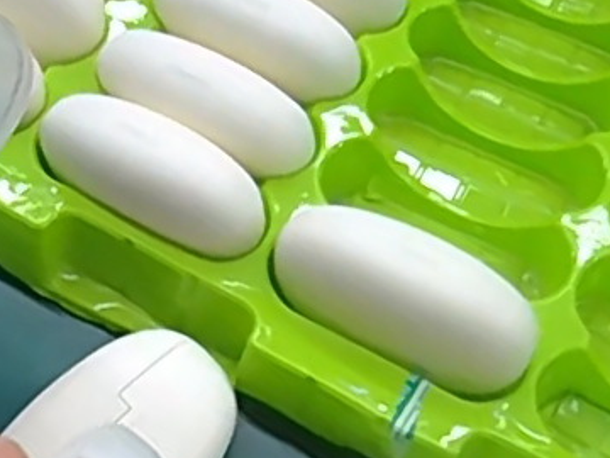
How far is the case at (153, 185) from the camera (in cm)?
25.2
